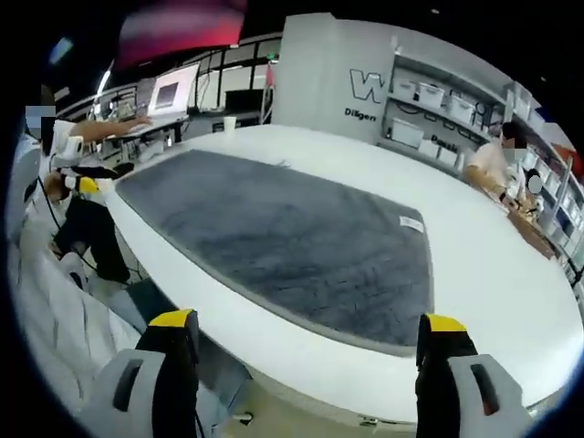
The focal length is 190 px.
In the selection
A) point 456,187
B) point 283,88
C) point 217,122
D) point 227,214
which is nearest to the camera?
point 227,214

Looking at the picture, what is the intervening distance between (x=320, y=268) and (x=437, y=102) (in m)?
2.273

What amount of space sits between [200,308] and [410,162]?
102.4 centimetres

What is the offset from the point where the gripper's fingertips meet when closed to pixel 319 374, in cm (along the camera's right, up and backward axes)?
(0.5, -7.1, -0.3)

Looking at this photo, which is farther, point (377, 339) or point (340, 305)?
point (340, 305)

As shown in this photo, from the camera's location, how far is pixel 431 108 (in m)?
1.422

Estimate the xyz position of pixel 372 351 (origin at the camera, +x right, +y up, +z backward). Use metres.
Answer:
(0.068, -0.119, -0.148)

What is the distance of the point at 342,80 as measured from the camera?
7.084 feet

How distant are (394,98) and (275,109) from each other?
1.890 meters

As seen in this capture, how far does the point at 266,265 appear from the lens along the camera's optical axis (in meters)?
0.218

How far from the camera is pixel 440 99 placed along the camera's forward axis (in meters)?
1.305

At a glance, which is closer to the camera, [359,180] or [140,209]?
[140,209]

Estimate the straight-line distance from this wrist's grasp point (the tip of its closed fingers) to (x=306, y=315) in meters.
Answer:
0.056

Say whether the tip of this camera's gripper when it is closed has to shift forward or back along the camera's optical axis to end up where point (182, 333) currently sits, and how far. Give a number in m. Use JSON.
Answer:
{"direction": "back", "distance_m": 0.056}

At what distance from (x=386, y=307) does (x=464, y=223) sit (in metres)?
0.428

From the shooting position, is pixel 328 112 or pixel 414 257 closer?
pixel 414 257

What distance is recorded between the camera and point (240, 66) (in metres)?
3.004

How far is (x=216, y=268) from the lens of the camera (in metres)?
0.206

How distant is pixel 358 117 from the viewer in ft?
7.757

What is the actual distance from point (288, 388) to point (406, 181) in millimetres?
640

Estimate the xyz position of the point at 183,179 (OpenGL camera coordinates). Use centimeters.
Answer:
(-27.6, 11.4, -38.6)

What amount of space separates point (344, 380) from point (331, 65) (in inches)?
126.19

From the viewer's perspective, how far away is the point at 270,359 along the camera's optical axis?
138 millimetres

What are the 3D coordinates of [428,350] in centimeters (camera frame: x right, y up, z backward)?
(5.8, -5.6, -6.1)

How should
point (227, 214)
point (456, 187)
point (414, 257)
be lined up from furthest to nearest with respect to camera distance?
point (456, 187), point (227, 214), point (414, 257)

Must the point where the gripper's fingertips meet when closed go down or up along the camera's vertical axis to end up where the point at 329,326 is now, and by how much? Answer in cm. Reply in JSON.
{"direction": "down", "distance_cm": 3.9}

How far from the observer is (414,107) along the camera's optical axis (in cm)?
191.8
